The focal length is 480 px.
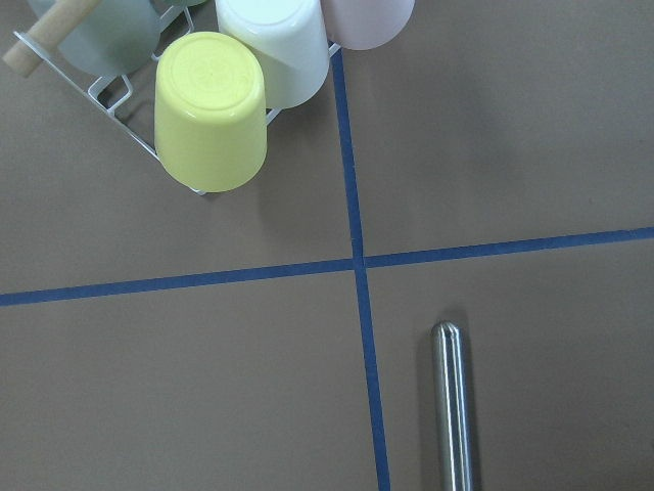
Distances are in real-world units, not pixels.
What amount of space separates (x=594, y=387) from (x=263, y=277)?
0.291 m

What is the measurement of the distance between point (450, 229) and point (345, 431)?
0.190m

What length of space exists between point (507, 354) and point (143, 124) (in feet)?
1.205

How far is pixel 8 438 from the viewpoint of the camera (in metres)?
0.389

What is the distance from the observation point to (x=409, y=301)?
0.401 m

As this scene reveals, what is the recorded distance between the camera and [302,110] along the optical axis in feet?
1.360

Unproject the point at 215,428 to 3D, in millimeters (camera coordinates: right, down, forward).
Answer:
(-93, 148, 391)

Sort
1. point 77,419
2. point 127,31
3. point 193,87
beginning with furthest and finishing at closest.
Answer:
1. point 77,419
2. point 127,31
3. point 193,87

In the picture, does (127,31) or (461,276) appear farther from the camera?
(461,276)

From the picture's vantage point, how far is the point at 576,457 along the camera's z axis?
390mm

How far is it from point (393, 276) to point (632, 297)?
20.3 centimetres

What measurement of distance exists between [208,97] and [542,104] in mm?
303

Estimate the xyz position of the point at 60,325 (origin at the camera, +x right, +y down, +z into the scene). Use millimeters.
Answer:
(-223, 65, 398)

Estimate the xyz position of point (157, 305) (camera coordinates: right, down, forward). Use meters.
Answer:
(-0.143, 0.048, 0.399)

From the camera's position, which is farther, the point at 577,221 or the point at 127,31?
the point at 577,221

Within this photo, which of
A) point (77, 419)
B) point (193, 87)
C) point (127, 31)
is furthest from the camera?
point (77, 419)

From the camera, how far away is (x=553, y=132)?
16.31 inches

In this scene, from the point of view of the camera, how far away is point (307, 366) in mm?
396

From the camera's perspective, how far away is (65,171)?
409mm

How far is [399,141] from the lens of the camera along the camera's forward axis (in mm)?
413

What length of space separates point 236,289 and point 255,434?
0.119 m

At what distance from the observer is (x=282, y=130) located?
1.355 ft
